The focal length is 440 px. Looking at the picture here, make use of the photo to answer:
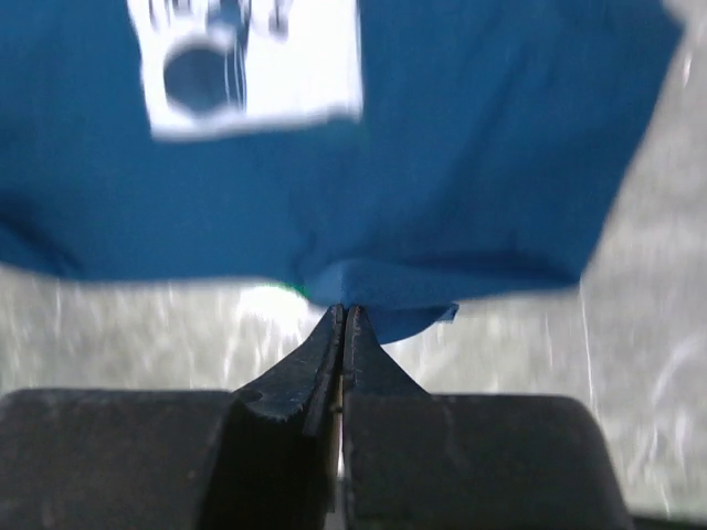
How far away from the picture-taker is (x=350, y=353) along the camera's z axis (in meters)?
0.100

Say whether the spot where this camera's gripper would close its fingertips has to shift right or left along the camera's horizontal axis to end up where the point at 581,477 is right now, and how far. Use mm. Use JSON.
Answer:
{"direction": "right", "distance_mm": 20}

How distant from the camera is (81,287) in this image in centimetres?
41.2

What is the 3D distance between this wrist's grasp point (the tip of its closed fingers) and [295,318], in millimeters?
202

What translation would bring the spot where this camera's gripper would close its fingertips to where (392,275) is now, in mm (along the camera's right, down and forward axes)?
(25, -10, 127)

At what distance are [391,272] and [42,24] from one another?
36.1 cm

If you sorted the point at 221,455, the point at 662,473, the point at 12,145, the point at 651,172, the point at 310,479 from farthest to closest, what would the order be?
the point at 12,145 > the point at 662,473 > the point at 651,172 > the point at 310,479 > the point at 221,455

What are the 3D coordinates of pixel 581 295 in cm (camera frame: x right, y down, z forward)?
(13.9, 2.1, 27.4)

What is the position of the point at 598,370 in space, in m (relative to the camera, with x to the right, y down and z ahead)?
(0.154, 0.070, 0.280)

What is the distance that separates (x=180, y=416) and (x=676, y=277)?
0.300 meters

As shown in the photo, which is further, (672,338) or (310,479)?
(672,338)

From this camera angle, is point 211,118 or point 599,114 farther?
point 211,118

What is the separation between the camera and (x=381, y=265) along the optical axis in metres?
0.291

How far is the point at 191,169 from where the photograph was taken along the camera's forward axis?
34.1cm

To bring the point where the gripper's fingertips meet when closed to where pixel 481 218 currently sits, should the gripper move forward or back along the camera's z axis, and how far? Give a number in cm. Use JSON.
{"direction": "forward", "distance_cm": 13.5}

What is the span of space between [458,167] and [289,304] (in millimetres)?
165

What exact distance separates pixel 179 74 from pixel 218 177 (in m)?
0.083

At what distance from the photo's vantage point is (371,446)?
3.1cm

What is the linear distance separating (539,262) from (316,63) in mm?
199

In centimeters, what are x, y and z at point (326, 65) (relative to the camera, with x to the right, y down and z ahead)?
(-2.4, -13.3, 29.2)

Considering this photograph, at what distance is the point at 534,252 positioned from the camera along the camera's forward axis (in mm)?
278

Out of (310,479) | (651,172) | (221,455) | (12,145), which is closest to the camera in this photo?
(221,455)

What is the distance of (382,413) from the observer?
3.3 centimetres

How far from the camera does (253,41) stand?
30.5 centimetres

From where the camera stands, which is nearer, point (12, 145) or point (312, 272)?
point (312, 272)

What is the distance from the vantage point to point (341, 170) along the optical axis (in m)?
0.304

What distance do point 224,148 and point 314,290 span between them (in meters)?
0.127
